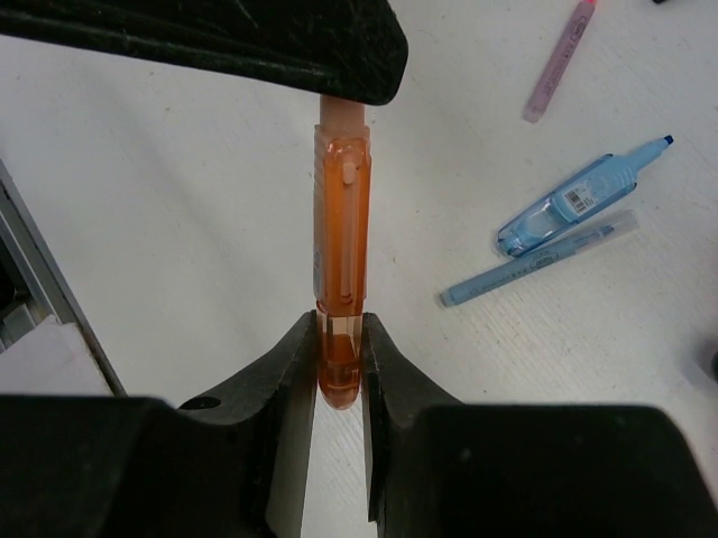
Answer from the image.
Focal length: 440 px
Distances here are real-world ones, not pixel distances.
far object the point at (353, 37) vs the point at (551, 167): The point at (551, 167)
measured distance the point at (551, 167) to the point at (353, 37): 22.7 centimeters
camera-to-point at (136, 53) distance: 7.1 centimeters
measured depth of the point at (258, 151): 30.7 centimeters
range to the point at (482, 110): 28.3 centimeters
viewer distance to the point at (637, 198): 26.0 centimeters
